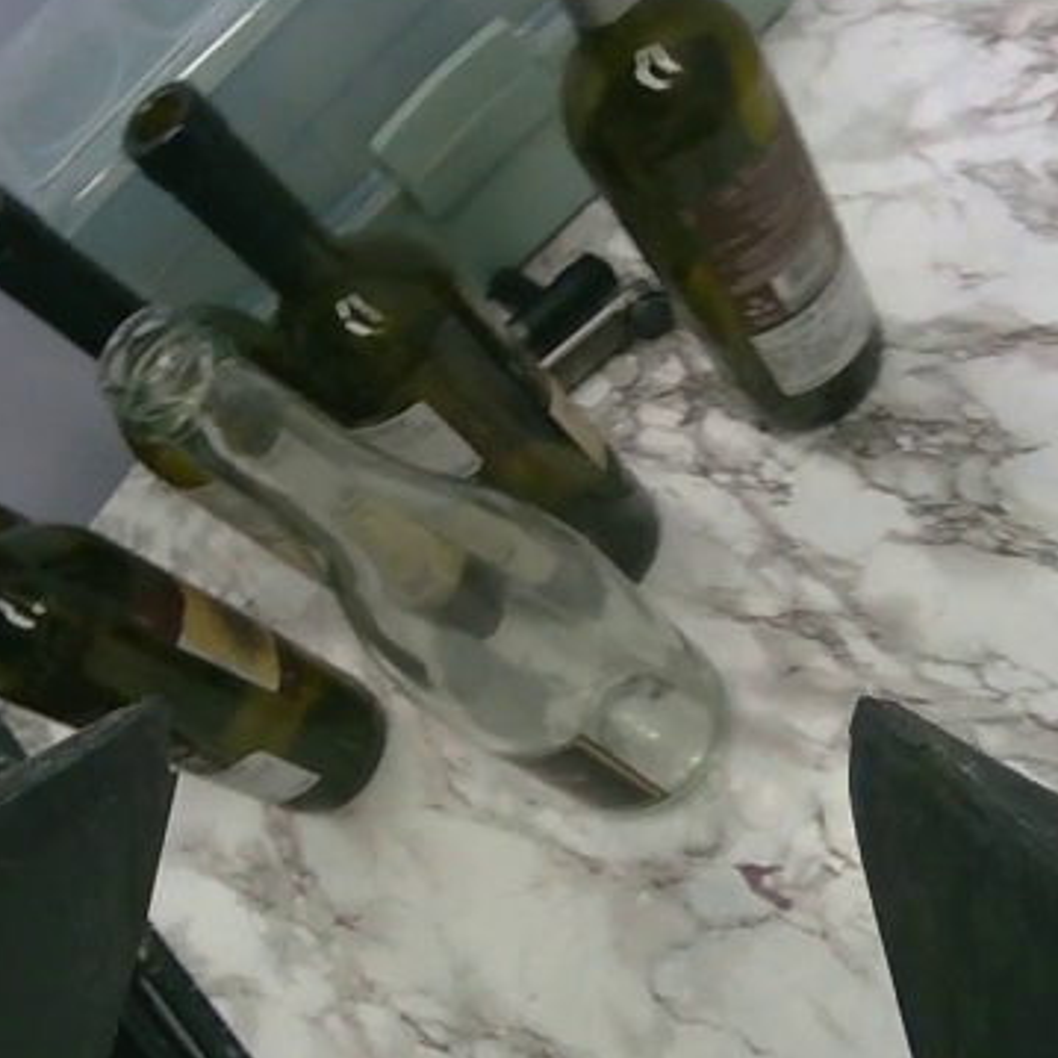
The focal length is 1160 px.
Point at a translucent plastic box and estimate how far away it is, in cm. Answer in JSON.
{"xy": [361, 10], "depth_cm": 52.5}
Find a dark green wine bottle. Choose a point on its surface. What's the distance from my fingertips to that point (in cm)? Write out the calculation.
Where the fingertips would meet: at (505, 729), depth ≈ 14.9 cm
Dark green wine bottle: at (676, 113), depth ≈ 38.1 cm
Forward = object depth - fingertip depth = 38.1 - 14.9 = 23.2 cm
Right of the fingertips ≈ 4.7 cm
Down from the fingertips ≈ -17.3 cm
Distance = √(forward² + right² + down²) = √(23.2² + 4.7² + (-17.3)²) = 29.3 cm
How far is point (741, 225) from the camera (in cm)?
41.2
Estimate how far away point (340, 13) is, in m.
0.522
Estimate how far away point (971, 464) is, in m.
0.485
